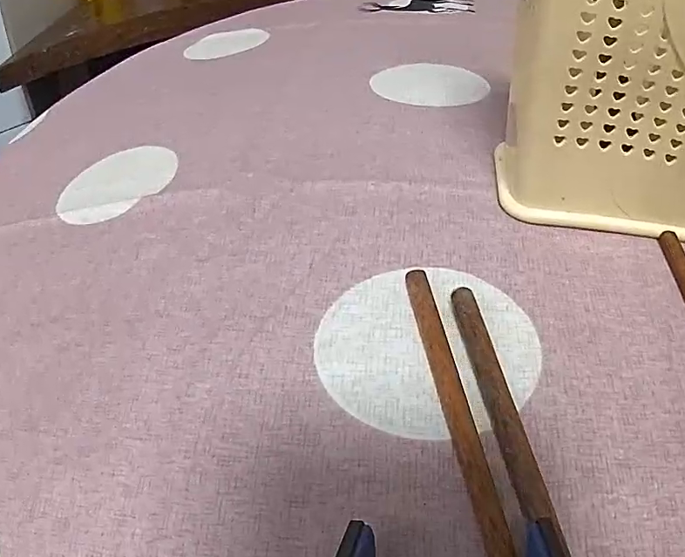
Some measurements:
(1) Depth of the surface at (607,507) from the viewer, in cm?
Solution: About 11.8 cm.
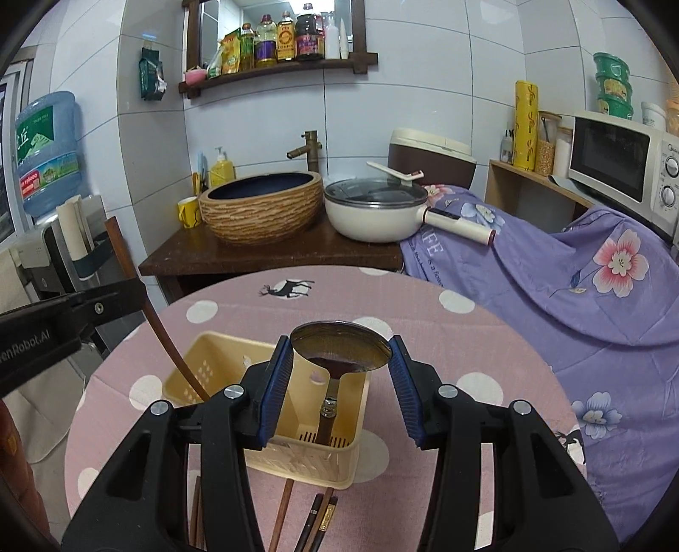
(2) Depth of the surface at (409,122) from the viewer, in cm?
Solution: About 85.4 cm.
